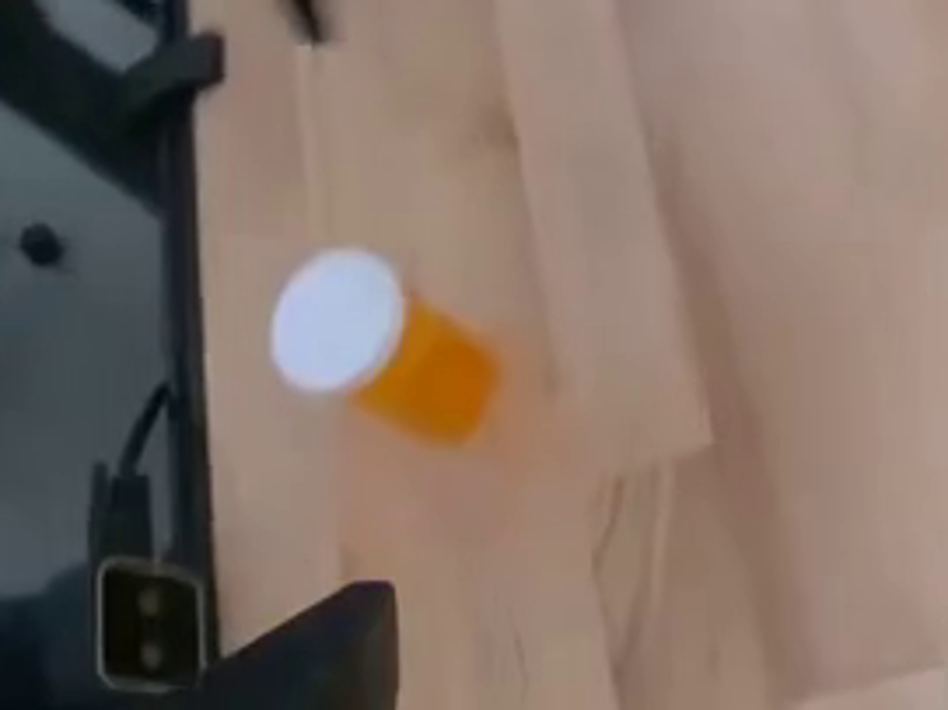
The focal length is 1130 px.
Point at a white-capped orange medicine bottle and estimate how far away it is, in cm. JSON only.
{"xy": [369, 348], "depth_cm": 32.7}
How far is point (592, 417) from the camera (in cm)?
36.2
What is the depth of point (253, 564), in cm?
40.8
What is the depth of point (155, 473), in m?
0.424
